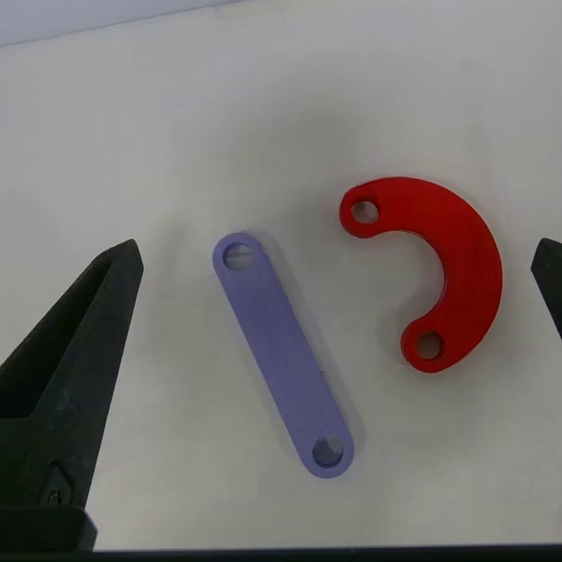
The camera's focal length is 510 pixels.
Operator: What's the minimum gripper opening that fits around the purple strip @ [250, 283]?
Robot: My estimate is 1.8 cm.
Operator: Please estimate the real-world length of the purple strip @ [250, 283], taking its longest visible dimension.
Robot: It comes to about 8.8 cm.
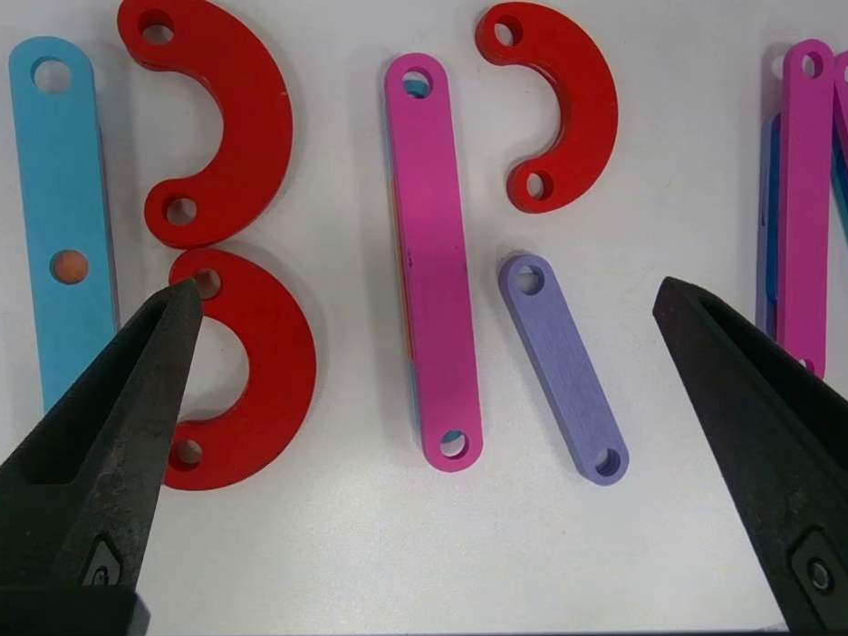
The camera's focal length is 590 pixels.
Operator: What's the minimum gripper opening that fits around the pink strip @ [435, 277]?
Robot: My estimate is 2.1 cm.
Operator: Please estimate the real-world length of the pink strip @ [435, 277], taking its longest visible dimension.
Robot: It comes to about 13.3 cm.
